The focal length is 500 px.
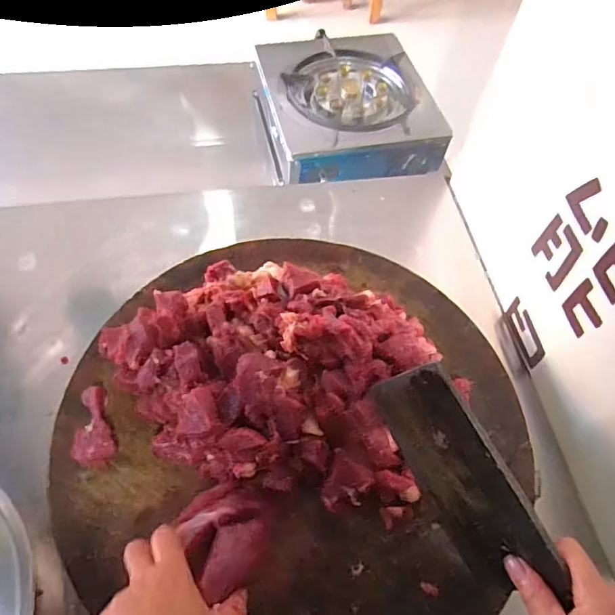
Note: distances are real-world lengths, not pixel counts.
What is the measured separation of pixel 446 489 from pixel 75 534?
307 mm

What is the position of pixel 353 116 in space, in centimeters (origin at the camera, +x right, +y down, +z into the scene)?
(8.2, -34.4, 90.8)

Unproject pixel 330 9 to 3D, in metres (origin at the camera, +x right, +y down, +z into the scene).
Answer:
(0.111, -1.466, 2.473)

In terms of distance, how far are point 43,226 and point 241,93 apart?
59.7 cm

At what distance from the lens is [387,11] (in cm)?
246.7

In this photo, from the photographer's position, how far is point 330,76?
0.96 meters

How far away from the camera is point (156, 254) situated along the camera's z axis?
2.072 feet

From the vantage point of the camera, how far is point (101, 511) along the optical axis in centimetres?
43.0

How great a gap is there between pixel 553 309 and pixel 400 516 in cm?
26.5

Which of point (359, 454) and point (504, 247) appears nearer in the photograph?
point (359, 454)

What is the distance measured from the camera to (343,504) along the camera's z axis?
43.7 cm

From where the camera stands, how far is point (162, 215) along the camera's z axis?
66.2 centimetres

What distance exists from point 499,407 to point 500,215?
0.785 ft

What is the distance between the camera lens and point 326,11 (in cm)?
247.4

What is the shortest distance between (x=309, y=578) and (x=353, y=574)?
0.04 m

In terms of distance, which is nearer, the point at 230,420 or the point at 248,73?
the point at 230,420

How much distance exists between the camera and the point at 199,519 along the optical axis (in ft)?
1.32

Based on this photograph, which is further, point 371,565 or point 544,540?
point 371,565

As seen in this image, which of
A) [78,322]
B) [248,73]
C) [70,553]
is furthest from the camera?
[248,73]

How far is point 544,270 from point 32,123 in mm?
998

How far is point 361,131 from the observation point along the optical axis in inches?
35.56

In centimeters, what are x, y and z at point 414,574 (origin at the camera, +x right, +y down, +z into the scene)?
(8.9, 22.2, 41.8)

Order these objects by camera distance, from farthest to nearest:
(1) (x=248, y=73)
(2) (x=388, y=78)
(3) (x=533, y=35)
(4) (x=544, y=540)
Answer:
(1) (x=248, y=73)
(2) (x=388, y=78)
(3) (x=533, y=35)
(4) (x=544, y=540)
